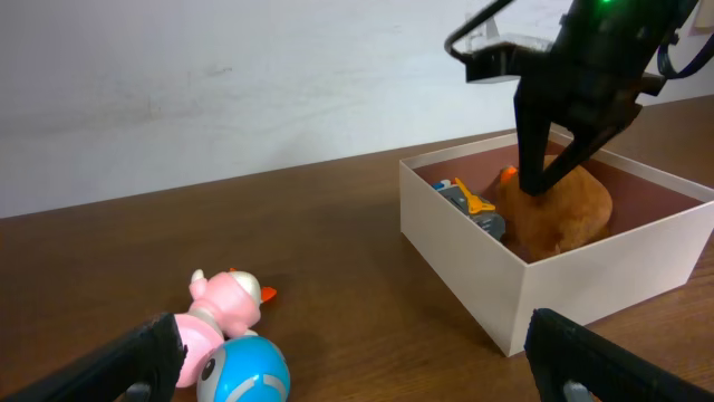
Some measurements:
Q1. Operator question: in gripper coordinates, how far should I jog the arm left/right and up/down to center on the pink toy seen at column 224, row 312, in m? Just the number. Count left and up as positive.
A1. [0.109, -0.140]

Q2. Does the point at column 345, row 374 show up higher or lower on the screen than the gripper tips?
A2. lower

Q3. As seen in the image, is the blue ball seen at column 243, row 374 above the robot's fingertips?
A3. no

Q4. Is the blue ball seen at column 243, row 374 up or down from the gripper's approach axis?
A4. down

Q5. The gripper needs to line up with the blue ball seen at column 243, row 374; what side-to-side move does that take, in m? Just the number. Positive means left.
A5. 0.069

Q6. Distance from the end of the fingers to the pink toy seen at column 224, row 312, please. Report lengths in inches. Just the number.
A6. 9.3

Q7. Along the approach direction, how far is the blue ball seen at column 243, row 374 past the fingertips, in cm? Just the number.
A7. 8.0

